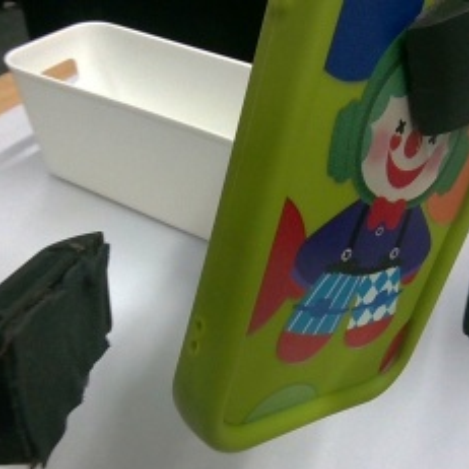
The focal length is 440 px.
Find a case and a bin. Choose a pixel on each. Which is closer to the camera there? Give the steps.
Case: at (336, 222), depth ≈ 7.7 cm
Bin: at (130, 130), depth ≈ 27.4 cm
Comparison: 7.7 < 27.4
Closer: case
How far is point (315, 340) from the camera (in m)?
0.089
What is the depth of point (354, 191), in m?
0.076
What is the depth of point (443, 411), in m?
0.244
